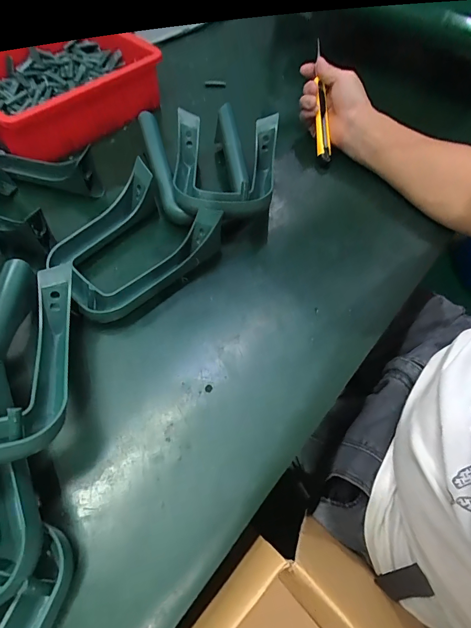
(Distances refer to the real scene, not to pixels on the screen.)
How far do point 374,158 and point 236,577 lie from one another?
19.49 inches

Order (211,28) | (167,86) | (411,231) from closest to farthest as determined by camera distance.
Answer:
(411,231) → (167,86) → (211,28)

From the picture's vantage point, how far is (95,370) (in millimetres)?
332

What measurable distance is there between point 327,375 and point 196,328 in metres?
0.137

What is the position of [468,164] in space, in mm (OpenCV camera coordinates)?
(261, -168, 402)

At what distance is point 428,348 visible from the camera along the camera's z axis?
15.74 inches

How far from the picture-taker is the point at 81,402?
319 mm

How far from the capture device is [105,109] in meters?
0.532

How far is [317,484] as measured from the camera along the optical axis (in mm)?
405

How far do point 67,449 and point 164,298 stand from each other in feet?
0.532

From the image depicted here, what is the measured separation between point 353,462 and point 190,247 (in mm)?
281

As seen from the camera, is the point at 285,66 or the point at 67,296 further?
the point at 285,66

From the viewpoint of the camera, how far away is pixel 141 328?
355 millimetres

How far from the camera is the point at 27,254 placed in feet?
1.267

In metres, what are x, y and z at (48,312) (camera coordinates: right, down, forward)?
(-0.167, -0.001, 0.320)

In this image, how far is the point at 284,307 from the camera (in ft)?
1.235

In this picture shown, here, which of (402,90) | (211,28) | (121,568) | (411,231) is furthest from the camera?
(211,28)

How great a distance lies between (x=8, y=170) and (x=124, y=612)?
0.458 m

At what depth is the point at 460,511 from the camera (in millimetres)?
247

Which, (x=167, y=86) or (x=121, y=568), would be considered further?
(x=167, y=86)

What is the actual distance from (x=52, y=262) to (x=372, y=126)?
1.381ft

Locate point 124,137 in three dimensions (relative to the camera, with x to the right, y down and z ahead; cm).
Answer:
(-15.4, -24.4, 49.4)
